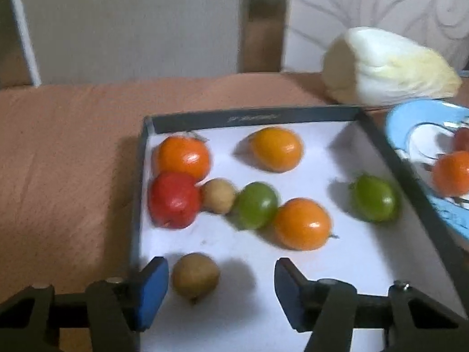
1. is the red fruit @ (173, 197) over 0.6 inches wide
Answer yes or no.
yes
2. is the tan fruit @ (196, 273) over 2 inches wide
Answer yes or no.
no
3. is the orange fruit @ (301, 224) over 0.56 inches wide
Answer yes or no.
yes
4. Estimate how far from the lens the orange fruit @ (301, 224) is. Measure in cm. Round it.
Approximately 18 centimetres.
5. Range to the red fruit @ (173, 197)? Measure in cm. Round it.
19 centimetres or so.
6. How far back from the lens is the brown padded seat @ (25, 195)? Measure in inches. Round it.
9 inches or so.
